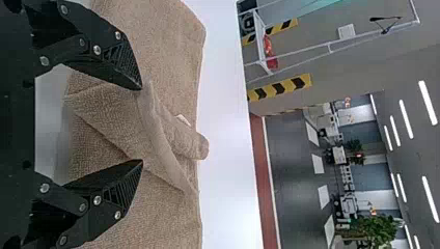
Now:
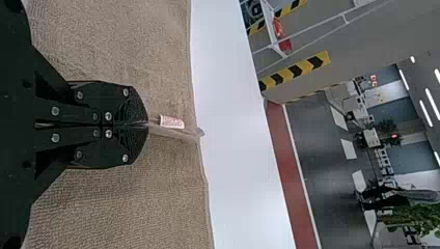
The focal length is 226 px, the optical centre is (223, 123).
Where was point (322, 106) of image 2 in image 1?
[298, 121]
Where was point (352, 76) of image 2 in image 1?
[329, 100]
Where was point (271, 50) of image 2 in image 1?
[258, 66]
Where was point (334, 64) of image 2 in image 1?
[315, 88]
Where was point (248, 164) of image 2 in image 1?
[235, 200]
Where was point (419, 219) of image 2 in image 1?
[371, 234]
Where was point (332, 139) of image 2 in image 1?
[304, 154]
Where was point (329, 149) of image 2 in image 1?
[300, 163]
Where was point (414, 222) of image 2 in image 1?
[367, 237]
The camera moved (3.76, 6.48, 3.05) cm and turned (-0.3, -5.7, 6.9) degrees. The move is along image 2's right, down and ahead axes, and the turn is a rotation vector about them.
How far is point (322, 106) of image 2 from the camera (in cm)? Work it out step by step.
Same point in image 1: (298, 121)
Lens distortion: small
With the camera's turn undone = (298, 121) rotated by (0.3, 5.7, -6.9) degrees = (323, 109)
Disparity in y = 109 - 106 = 3 px, too small to triangulate
Estimated depth ≈ 542.0 cm
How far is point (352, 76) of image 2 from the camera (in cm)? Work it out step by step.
Same point in image 1: (329, 100)
Lens distortion: small
With the camera's turn undone = (329, 100) rotated by (0.3, 5.7, -6.9) degrees = (354, 83)
Disparity in y = 83 - 76 = 7 px, too small to triangulate
Estimated depth ≈ 240.1 cm
